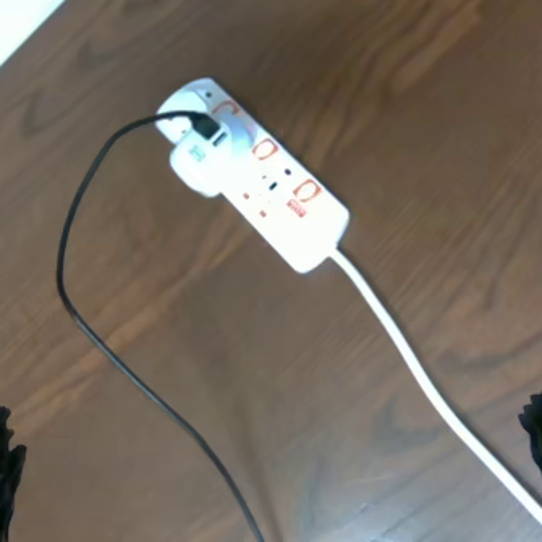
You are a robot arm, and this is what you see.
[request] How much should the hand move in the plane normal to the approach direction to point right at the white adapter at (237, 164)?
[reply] Left 0.016m; down 0.050m.
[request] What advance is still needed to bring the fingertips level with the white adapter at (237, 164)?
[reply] 0.364m.
